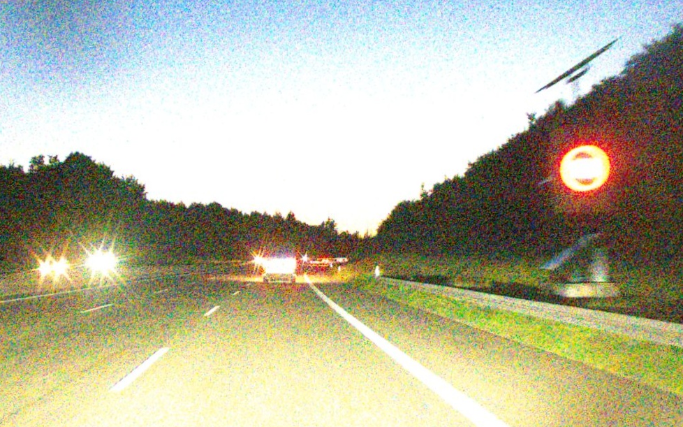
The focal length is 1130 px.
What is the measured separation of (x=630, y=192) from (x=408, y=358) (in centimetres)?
2658

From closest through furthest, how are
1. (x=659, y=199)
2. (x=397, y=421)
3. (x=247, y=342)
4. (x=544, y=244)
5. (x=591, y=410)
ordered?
(x=397, y=421), (x=591, y=410), (x=247, y=342), (x=659, y=199), (x=544, y=244)

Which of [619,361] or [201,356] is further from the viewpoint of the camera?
[201,356]

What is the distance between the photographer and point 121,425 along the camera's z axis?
10213mm

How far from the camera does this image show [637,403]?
12.7 m

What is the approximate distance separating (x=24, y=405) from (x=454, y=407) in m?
4.58

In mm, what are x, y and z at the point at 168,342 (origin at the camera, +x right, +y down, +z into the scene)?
(-3125, 2227, 20205)

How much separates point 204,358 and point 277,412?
236 inches

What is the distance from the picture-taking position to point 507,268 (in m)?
44.1

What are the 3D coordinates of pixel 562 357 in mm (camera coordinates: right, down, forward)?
(3631, 2259, 18677)

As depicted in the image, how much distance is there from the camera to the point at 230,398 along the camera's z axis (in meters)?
12.4

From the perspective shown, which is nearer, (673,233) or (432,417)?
(432,417)

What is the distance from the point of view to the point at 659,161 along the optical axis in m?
46.4

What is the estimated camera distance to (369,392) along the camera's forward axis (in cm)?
1332

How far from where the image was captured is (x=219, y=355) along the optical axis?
58.9 ft

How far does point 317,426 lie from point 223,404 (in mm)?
1900

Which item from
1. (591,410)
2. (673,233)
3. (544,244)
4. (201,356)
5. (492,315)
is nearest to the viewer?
(591,410)

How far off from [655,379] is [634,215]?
24.9 meters

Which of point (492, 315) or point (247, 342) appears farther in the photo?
point (492, 315)

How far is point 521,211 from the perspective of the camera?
60815 millimetres

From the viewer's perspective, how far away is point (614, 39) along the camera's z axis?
26073mm

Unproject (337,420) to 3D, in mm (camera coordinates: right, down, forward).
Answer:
(-40, 1891, 10763)

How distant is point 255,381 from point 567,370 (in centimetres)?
491
